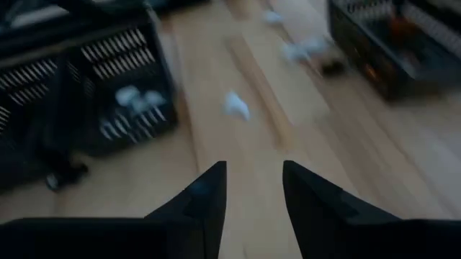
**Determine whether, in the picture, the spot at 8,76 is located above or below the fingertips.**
above

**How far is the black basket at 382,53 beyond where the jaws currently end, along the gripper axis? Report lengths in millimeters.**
107

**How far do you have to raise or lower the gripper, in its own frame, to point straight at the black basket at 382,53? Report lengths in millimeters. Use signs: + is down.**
-48

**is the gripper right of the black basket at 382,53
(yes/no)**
no

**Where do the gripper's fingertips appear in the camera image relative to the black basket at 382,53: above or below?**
below

